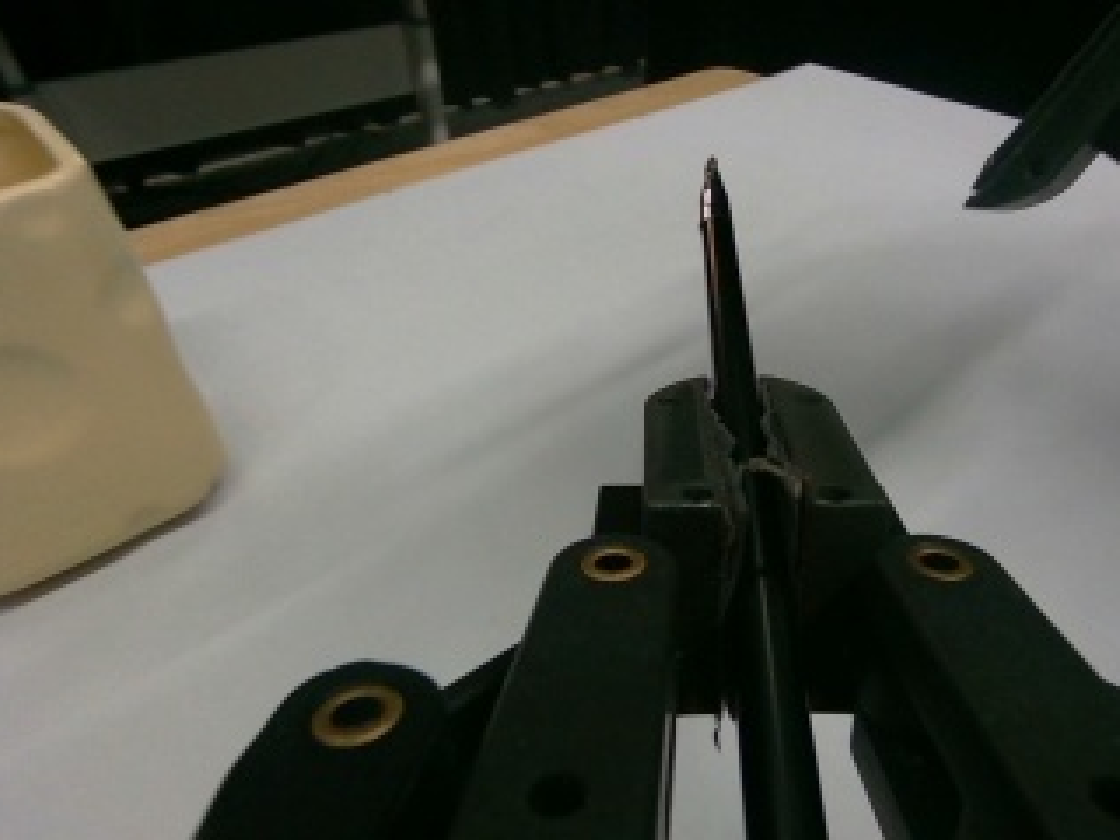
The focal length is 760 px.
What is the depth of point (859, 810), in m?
0.18
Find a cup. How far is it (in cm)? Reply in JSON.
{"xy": [71, 446], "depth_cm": 20.3}
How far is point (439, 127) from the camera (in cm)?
175.9
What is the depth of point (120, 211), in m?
1.74
